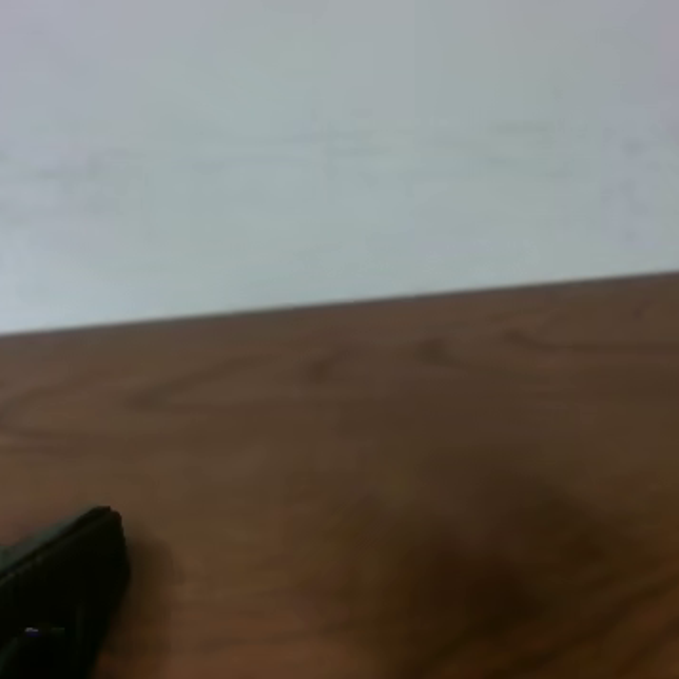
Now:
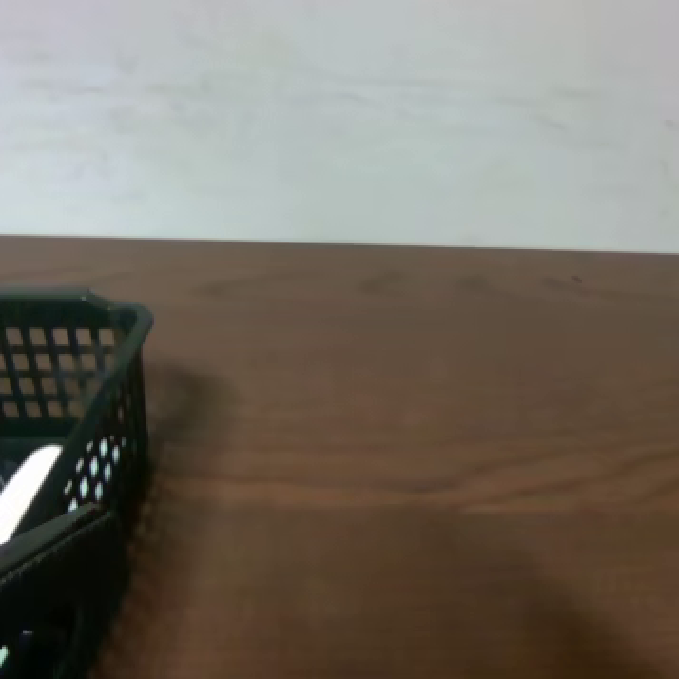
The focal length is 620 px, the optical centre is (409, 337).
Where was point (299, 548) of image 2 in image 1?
out of view
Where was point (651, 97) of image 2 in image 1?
[606, 120]
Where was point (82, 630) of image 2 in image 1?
on the gripper
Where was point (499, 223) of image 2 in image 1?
[451, 266]
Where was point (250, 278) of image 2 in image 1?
[182, 376]
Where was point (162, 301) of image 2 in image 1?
[80, 425]
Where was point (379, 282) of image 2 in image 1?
[325, 362]
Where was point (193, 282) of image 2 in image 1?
[119, 390]
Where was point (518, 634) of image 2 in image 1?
out of view
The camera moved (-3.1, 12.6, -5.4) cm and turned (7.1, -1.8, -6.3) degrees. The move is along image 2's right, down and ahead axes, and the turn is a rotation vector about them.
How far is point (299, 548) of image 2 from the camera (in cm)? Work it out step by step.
Match in image 1: out of view, so can't triangulate
Depth ~ 30.2 cm
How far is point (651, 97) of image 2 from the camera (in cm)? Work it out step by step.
Match in image 1: (606, 120)
Lens distortion: small
With the camera's turn undone = (606, 120) rotated by (-7.1, 1.8, 6.3) degrees = (639, 224)
Shift in y = 224 - 97 = 127 px
Pixels from centre = 224 - 337 = -113 px
Depth = (focal length * move down - pixels from centre * move ahead) / shift = (620 * 12.6 - (-113) * (-5.4)) / 127 = (7812 - 610.2) / 127 = 7201.8 / 127 = 56.7 cm
